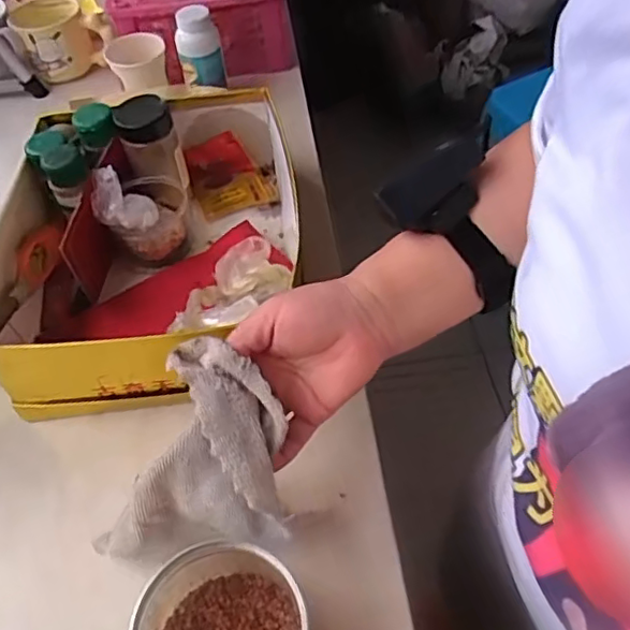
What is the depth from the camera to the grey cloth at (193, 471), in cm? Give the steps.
Opposite edges: (192, 338), (192, 544)
Physical size across the view ≈ 13.8 cm
Apparent size = 544 - 338 = 206 px
Focal length ≈ 640 px
Depth = focal length × physical size / apparent size = 640 × 13.8 / 206 = 42.9 cm
